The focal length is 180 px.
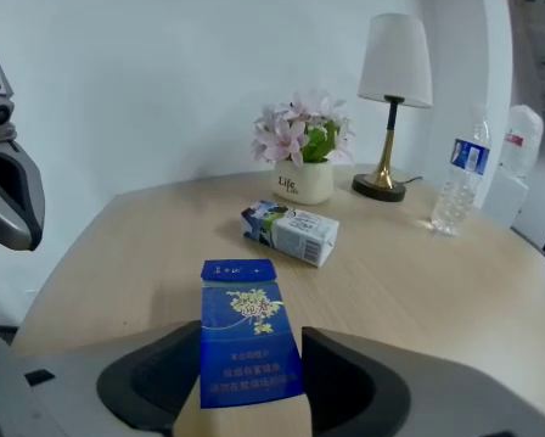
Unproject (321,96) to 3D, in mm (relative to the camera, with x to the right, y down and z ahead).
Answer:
(87, -211, 291)

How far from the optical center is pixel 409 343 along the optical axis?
0.425ft

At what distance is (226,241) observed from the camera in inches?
10.58

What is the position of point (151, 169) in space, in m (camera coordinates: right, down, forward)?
(-0.352, -0.151, 0.472)

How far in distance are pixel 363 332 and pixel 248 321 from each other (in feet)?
0.392

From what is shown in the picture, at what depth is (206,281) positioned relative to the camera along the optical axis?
0.365ft

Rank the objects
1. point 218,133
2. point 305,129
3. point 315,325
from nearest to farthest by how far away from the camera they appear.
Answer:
point 315,325
point 305,129
point 218,133

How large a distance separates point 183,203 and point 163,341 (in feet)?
1.184

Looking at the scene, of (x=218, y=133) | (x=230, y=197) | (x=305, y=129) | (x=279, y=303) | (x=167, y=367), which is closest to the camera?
(x=167, y=367)

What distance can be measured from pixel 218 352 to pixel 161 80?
1.924 ft

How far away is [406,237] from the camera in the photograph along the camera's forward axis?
27.6 centimetres

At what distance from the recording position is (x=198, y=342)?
0.080 meters

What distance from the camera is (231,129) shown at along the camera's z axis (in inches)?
19.78

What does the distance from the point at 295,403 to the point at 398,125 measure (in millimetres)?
914

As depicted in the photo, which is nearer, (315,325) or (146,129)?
(315,325)

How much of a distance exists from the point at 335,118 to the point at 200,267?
29.2cm

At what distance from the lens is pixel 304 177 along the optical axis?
34.5 cm

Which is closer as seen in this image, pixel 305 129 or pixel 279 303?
pixel 279 303

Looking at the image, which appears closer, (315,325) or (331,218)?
(315,325)

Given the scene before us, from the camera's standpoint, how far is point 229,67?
1.387 ft

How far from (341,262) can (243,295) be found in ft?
0.537

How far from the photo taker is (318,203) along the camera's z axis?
0.375 meters

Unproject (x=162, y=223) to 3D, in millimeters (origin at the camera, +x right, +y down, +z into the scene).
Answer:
(-207, 6, 312)
